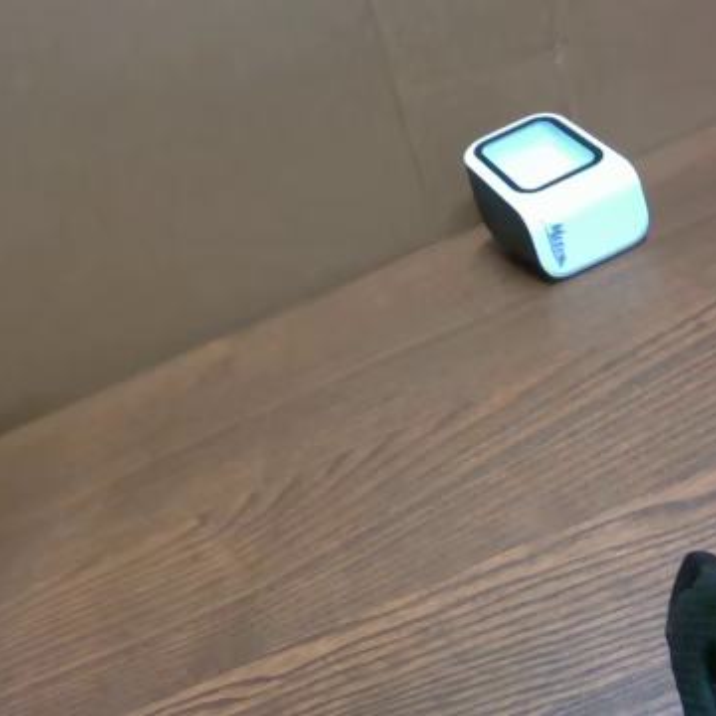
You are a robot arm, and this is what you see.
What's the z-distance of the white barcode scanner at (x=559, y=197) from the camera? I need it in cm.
The white barcode scanner at (x=559, y=197) is at a depth of 45.9 centimeters.
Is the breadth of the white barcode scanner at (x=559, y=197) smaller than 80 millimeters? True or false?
False.
